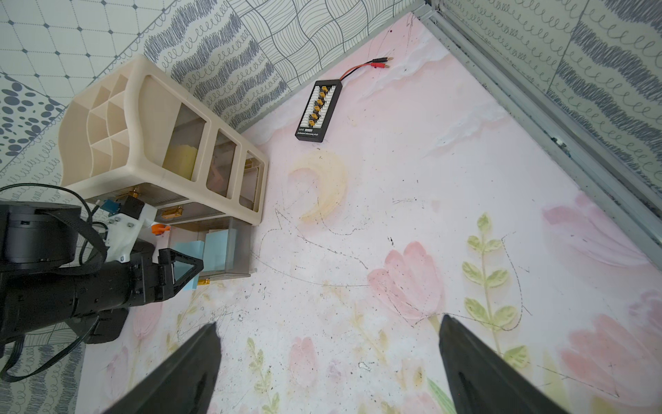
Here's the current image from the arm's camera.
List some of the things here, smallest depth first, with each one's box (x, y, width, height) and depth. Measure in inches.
- beige plastic storage organizer: [59, 55, 209, 171], 11.6 in
- yellow sponge: [162, 145, 36, 35], 14.1 in
- black parallel charging board: [295, 79, 47, 63], 20.1 in

